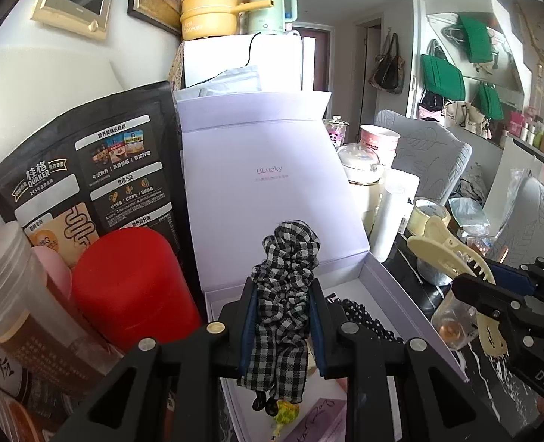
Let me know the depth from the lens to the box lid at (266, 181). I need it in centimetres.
Roughly 29.2cm.
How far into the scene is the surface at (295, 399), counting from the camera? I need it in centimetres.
Roughly 8.4cm.
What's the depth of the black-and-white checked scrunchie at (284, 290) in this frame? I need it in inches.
Roughly 4.2in.
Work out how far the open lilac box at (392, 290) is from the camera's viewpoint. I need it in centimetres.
Roughly 25.0cm.
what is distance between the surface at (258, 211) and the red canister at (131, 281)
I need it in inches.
Roughly 6.8in.
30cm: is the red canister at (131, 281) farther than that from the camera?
No.
